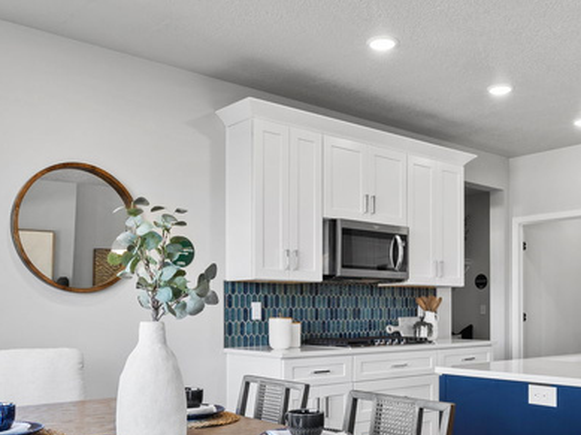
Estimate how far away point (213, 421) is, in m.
2.34
